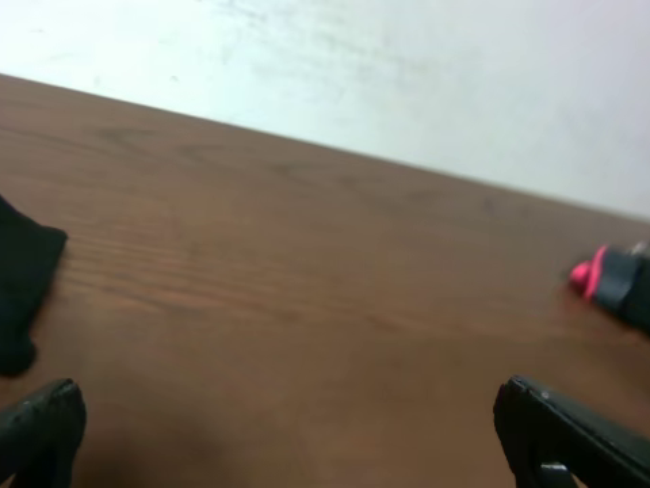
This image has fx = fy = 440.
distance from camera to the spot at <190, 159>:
48.6 cm.
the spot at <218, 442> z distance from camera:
24.8 cm.
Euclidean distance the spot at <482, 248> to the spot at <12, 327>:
50.4 cm.
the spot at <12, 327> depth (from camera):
21.9 cm.
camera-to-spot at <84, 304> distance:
28.5 cm.
